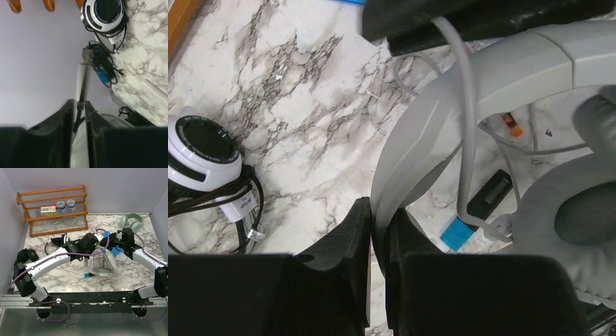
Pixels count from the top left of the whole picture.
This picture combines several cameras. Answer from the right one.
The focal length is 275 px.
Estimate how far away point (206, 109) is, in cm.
35.5
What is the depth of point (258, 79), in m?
0.339
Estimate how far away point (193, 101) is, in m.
0.356
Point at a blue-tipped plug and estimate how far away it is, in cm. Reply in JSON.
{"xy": [458, 233], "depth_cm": 31.2}
